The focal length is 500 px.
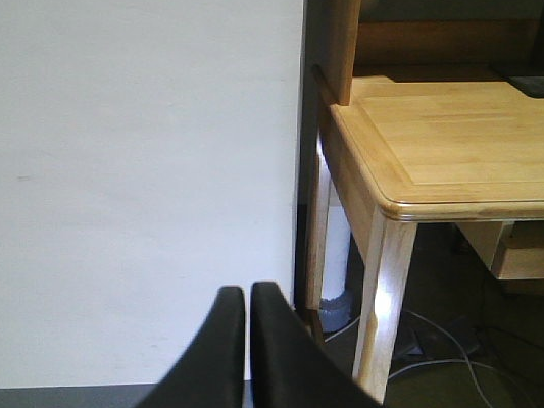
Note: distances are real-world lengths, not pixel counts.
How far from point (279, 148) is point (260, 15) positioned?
21.2 cm

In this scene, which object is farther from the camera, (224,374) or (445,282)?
(445,282)

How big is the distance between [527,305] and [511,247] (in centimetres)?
105.0

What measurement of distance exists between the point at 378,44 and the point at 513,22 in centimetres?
25.4

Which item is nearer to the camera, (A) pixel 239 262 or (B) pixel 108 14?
(B) pixel 108 14

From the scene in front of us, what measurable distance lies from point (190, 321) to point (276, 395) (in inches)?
38.41

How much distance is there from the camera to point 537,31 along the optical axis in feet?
3.085

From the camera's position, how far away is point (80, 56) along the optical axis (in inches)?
28.73

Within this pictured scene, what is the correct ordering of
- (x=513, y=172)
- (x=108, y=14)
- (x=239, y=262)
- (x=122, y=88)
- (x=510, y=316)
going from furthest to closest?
(x=510, y=316) → (x=239, y=262) → (x=122, y=88) → (x=108, y=14) → (x=513, y=172)

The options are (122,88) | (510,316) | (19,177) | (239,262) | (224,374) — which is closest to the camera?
(224,374)

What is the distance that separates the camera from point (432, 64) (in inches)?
39.17

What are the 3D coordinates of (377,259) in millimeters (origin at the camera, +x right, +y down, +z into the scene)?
(127, 67, 621)

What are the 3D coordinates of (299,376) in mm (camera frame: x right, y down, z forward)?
(4, 27, 79)

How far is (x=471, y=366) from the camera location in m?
1.321

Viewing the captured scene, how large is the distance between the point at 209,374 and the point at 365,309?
0.621 m

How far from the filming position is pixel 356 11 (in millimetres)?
729

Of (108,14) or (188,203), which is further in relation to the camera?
(188,203)

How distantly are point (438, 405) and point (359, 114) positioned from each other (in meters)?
0.797

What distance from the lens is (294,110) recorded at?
2.626 ft

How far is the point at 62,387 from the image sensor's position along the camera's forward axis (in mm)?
1069

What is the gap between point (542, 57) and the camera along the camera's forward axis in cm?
95.4

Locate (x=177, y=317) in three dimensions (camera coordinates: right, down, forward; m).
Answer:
(-0.189, 0.227, 1.004)

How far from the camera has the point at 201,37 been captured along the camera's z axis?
2.403ft
